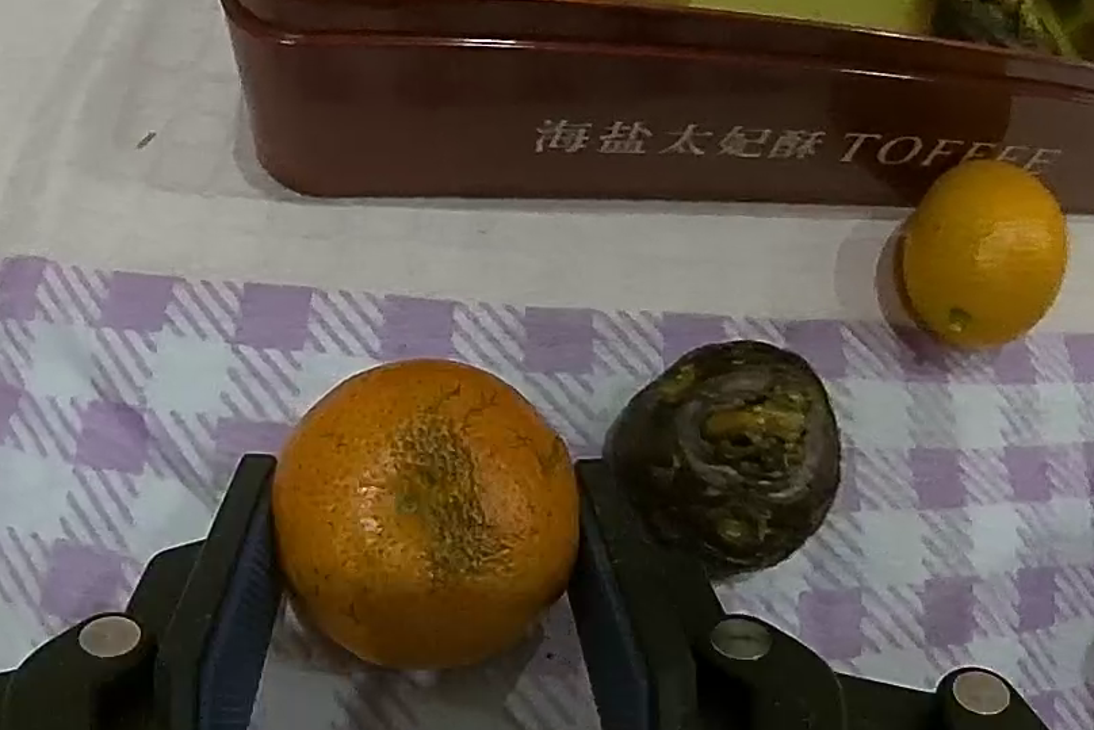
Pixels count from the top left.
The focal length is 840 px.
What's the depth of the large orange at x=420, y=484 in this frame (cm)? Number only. 9.7
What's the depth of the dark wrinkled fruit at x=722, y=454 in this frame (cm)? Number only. 11.5
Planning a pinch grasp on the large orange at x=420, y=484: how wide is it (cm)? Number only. 3.8
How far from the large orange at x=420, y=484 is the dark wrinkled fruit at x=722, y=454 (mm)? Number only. 48
